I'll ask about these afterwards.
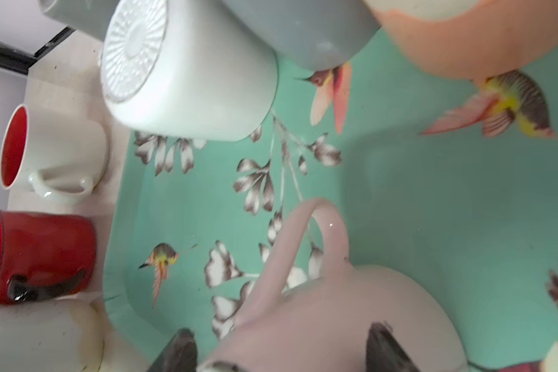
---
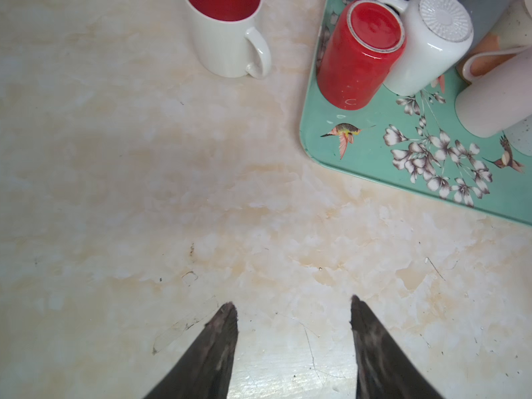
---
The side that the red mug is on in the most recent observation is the right.
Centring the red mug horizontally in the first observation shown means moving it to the right.
